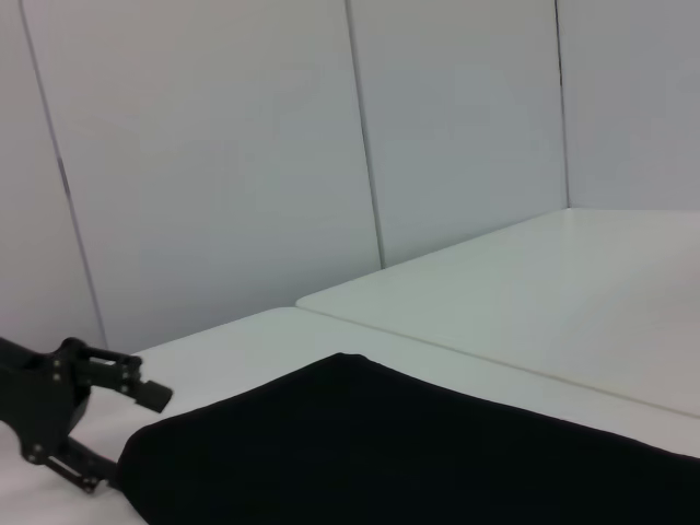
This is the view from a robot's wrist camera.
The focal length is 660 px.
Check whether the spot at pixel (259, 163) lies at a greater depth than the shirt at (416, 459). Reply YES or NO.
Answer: YES
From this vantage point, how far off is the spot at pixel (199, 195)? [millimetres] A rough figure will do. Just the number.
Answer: 856
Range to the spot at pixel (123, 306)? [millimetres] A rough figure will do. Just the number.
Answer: 830
